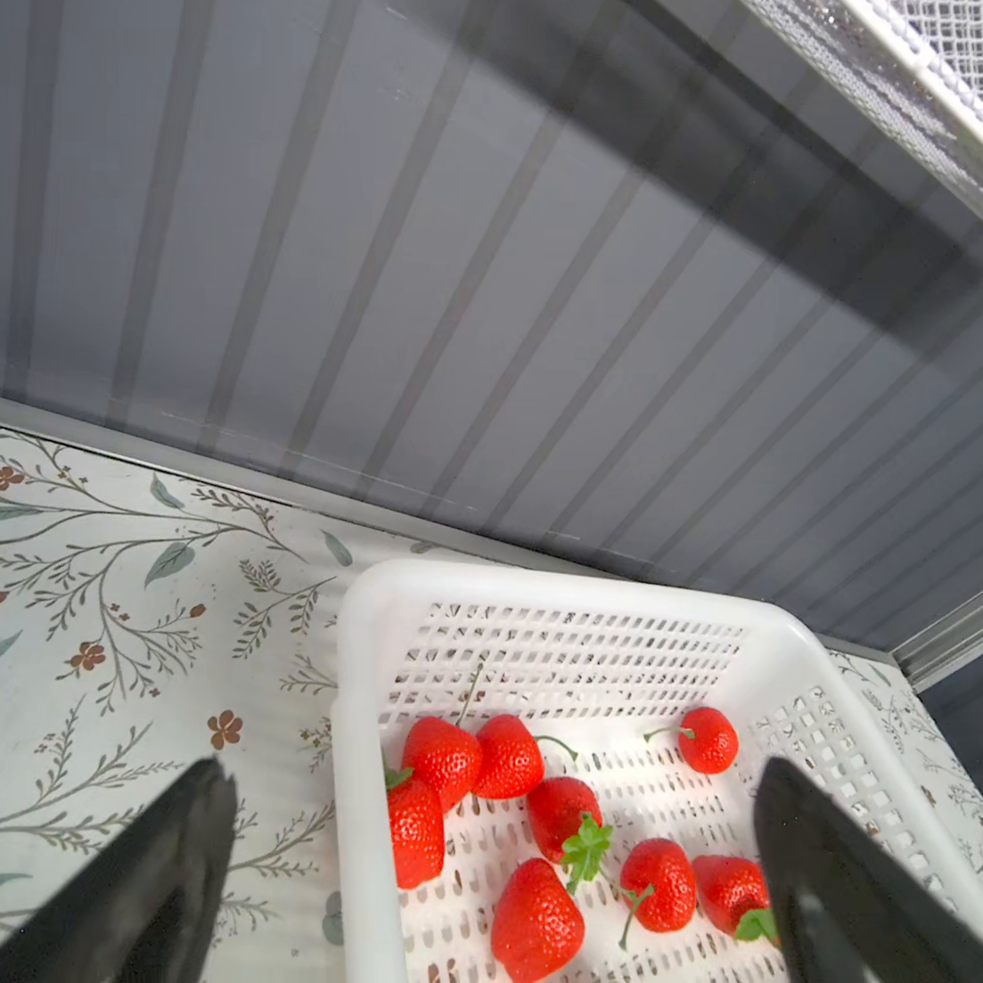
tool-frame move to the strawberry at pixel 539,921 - 2 centimeters to the right / 20 centimeters down / 8 centimeters forward
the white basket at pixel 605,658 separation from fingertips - 28 centimeters
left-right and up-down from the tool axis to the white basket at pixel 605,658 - 7 centimeters to the right / 18 centimeters down
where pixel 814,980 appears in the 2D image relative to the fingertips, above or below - below
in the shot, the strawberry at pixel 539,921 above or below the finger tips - below
